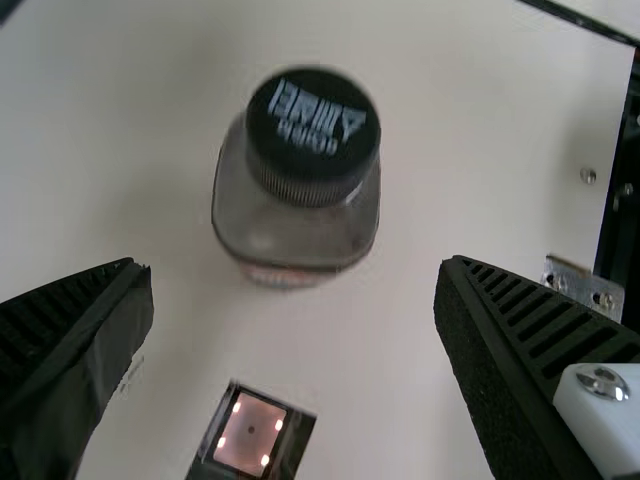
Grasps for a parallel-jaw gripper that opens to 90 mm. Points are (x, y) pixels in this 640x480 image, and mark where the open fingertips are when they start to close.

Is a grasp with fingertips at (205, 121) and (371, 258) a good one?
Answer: Yes

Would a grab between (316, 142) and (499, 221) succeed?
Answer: No

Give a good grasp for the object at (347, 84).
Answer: [[209, 169], [390, 181]]

